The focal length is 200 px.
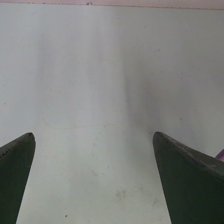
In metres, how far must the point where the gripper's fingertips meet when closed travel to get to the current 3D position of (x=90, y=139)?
0.281

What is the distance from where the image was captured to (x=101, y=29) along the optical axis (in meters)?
0.565

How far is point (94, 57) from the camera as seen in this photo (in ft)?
1.706

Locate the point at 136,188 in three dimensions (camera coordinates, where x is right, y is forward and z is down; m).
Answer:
(0.047, 0.395, 0.150)

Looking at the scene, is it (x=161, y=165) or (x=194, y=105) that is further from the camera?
(x=194, y=105)

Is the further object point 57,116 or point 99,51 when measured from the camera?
point 99,51

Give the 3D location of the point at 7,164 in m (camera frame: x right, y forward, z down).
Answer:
(-0.053, 0.098, 0.026)

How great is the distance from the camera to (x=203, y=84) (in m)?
0.525

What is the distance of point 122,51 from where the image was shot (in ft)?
1.773

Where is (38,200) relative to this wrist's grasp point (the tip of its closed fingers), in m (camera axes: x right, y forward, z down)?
(-0.123, 0.212, 0.146)

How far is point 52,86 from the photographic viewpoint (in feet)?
1.532

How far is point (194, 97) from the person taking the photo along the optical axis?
50.6 cm

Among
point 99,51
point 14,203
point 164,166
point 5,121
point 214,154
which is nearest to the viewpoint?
point 14,203

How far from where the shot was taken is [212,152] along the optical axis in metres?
0.449

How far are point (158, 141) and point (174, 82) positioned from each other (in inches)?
16.08

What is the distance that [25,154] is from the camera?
12.4cm

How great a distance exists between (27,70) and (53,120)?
5.93 inches

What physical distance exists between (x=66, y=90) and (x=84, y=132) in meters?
0.114

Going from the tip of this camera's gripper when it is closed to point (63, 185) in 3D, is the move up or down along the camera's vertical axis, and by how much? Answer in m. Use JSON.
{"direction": "down", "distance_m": 0.123}

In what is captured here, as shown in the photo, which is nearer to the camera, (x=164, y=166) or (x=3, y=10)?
(x=164, y=166)

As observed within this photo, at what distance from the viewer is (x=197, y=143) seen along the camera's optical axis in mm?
453

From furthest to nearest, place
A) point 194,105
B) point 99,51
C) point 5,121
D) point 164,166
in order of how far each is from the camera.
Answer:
point 99,51 → point 194,105 → point 5,121 → point 164,166

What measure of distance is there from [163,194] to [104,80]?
0.283 meters

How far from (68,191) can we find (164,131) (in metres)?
0.239

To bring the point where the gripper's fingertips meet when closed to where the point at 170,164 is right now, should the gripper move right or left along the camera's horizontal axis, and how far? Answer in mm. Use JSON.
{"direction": "right", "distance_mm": 47}

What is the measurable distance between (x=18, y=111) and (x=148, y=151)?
11.64 inches

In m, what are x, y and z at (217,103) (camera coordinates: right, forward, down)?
(0.255, 0.506, -0.021)
